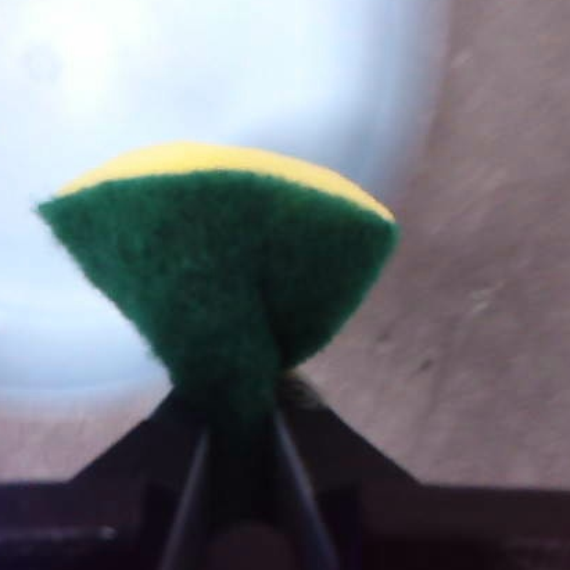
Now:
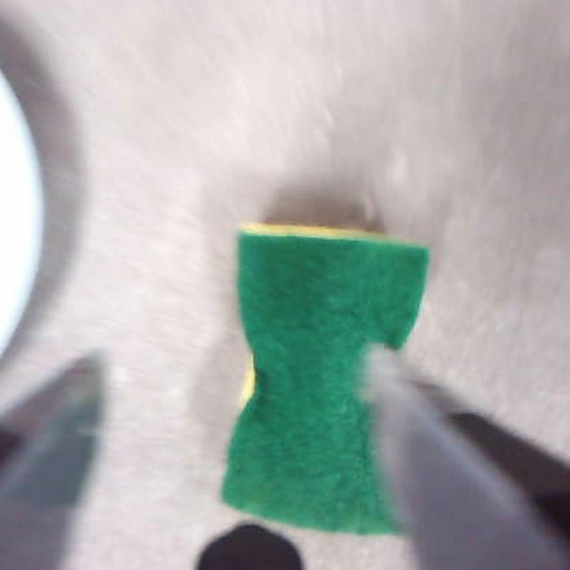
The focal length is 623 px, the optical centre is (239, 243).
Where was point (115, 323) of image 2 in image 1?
hidden
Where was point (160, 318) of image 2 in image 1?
hidden
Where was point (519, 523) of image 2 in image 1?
on the gripper
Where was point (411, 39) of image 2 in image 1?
[553, 168]
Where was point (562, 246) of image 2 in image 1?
out of view
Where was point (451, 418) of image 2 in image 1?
on the gripper
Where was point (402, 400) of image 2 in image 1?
on the gripper
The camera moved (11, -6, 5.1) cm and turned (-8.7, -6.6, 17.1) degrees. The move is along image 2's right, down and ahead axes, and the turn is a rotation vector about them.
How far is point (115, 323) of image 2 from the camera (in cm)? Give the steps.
In image 1: hidden, so can't triangulate
Depth by eye ≈ 25.4 cm
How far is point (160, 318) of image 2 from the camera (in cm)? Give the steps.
In image 1: hidden, so can't triangulate
Depth by eye ≈ 25.3 cm
